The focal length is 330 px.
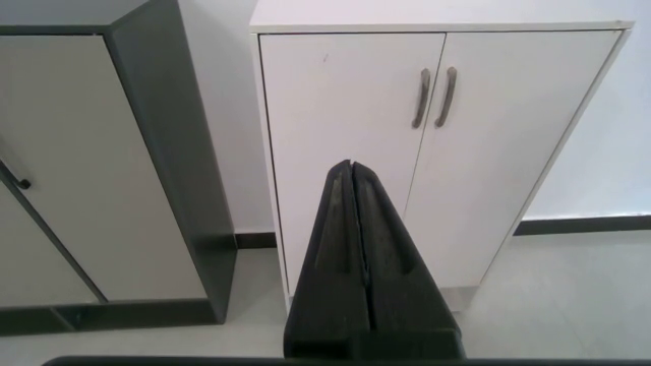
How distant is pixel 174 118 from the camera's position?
0.607 meters

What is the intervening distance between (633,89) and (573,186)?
1.060ft

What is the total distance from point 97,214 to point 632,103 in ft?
4.101

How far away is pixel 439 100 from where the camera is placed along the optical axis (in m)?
0.493

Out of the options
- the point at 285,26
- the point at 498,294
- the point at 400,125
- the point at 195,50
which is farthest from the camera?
the point at 498,294

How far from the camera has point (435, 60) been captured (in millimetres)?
454

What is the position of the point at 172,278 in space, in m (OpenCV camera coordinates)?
(-0.331, 0.203, 0.752)

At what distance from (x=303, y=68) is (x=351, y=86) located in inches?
2.80

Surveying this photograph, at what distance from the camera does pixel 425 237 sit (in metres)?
0.702

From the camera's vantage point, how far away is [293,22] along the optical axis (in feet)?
1.377

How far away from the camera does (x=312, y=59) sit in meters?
0.444

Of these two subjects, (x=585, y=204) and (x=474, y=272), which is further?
(x=585, y=204)

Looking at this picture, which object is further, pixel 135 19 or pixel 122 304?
pixel 122 304

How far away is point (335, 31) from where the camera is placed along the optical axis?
422mm

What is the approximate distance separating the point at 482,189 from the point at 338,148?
285 millimetres

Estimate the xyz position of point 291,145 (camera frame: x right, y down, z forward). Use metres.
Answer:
(-0.047, -0.064, 0.531)

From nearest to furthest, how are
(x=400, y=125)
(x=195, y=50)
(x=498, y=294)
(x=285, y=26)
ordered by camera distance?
(x=285, y=26)
(x=400, y=125)
(x=195, y=50)
(x=498, y=294)

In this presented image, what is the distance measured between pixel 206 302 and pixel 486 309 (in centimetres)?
75.4

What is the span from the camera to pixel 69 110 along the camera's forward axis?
1.571 ft

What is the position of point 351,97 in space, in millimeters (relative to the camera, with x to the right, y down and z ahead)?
(42, -128, 483)

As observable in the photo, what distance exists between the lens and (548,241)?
3.603 feet

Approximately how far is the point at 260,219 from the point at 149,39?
60.9 centimetres
